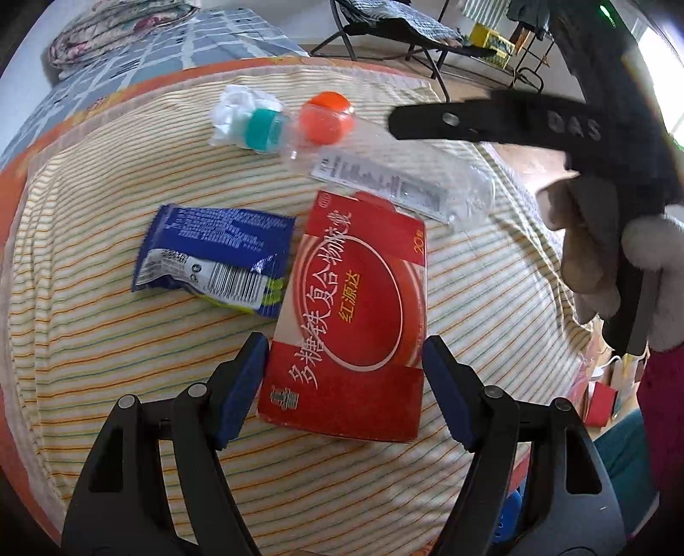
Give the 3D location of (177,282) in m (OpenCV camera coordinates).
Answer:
(-0.090, 0.007, 0.123)

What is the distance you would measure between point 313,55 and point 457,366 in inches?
61.46

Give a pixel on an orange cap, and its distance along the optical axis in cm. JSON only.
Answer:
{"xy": [324, 117], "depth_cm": 18.2}

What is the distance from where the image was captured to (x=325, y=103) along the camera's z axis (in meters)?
0.179

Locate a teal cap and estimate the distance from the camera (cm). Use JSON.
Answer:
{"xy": [265, 128], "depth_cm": 15.8}

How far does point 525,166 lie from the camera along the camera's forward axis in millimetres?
996

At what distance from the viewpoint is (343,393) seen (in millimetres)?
105

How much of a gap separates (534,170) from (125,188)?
1.504 meters

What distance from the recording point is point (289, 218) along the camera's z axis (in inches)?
5.59

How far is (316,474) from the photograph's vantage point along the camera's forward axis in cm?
10.6

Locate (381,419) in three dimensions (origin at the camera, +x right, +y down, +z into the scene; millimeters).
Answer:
(17, 66, 103)

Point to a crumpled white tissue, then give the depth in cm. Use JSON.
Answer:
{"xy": [235, 107], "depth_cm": 15.0}

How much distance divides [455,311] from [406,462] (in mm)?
105

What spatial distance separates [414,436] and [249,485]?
8.9 centimetres

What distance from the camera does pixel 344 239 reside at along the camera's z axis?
14.1 cm

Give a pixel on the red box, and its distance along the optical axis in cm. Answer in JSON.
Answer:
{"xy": [354, 308], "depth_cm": 12.4}

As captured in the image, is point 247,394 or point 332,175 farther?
point 332,175

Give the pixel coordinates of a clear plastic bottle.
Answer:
(406,180)

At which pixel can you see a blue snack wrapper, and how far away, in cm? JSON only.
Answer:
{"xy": [213, 252], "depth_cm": 12.1}

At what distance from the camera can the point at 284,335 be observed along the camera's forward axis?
0.362ft

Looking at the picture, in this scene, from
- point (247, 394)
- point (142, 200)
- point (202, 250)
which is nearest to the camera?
point (247, 394)

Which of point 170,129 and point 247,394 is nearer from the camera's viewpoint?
point 247,394

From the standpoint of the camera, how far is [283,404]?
0.318 feet
